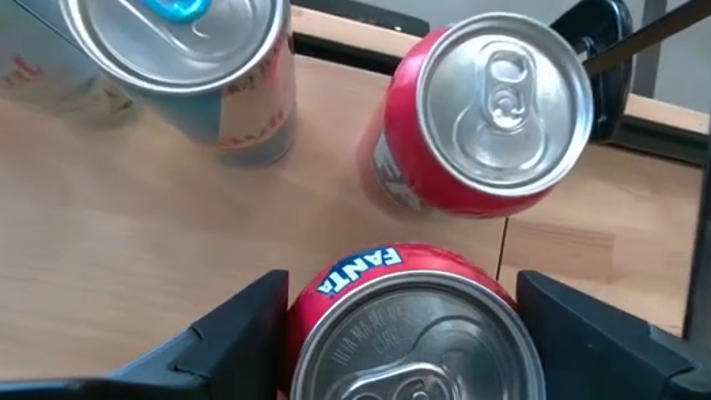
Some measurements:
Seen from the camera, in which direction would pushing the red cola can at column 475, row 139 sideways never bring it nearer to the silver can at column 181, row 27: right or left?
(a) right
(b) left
a

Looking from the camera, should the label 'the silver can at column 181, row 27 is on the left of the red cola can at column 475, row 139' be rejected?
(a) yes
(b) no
b

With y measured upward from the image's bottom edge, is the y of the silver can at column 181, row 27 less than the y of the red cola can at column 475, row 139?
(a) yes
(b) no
b

